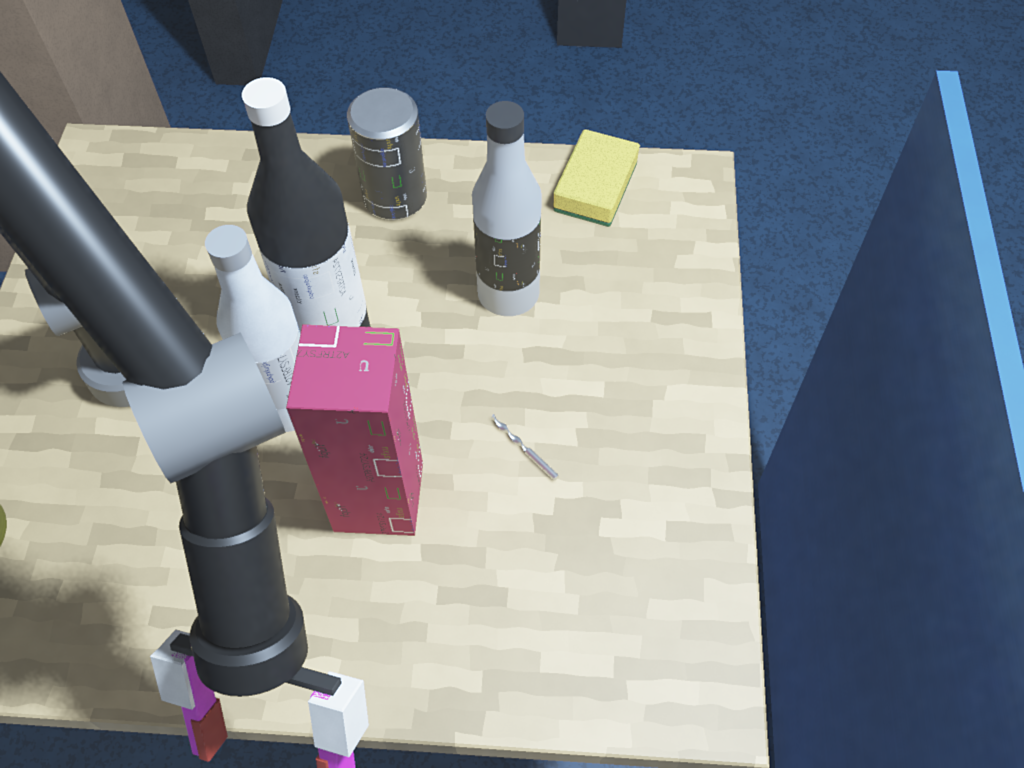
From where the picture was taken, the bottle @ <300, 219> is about 805 mm away.
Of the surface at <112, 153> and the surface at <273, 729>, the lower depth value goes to the surface at <273, 729>.
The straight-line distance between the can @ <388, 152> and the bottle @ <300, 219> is 201 mm.
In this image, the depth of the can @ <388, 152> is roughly 978 mm.
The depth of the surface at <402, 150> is 982 mm.
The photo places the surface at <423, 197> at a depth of 1060 mm.
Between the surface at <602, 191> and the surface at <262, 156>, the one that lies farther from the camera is the surface at <602, 191>.
